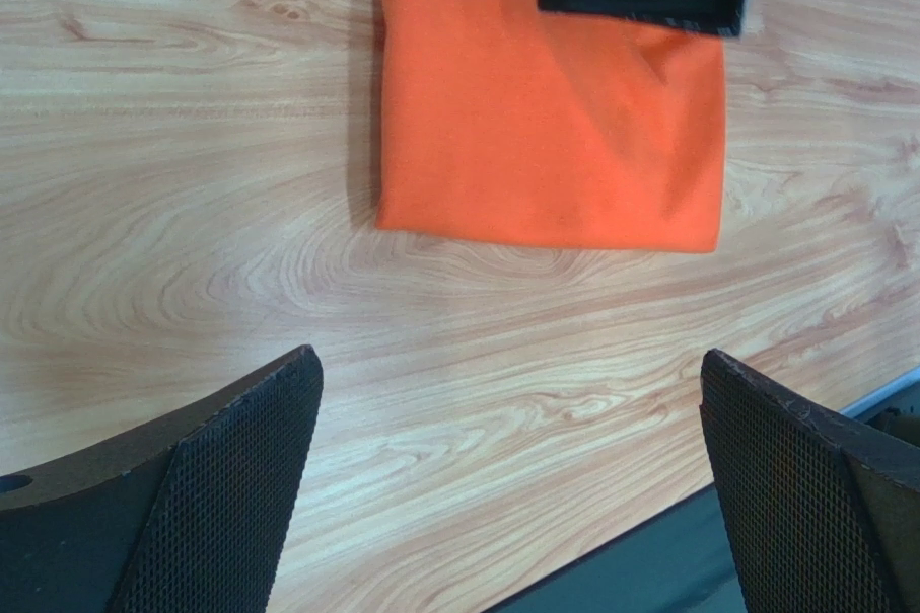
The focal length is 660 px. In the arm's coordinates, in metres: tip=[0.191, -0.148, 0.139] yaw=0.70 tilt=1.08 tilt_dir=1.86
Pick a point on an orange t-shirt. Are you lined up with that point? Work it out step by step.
Orange t-shirt: at (555, 108)
Going straight down, the gripper lands at: (303, 342)
Error right in the picture: about 0.106 m
Error up in the picture: about 0.108 m
Picture right, in the arm's axes = (cos(yaw), sin(yaw)) = (cos(0.70), sin(0.70)) = (0.765, 0.644)
Picture up, in the arm's axes = (-sin(yaw), cos(yaw)) = (-0.644, 0.765)
Move = error right * picture right + error up * picture up = 0.106 * (0.765, 0.644) + 0.108 * (-0.644, 0.765) = (0.012, 0.151) m
New position = tip + move = (0.191, -0.148) + (0.012, 0.151) = (0.203, 0.003) m
Distance to move = sqrt(0.012^2 + 0.151^2) = 0.151 m
Lined up (within 0.02 m)? 0.151 >= 0.02, so no
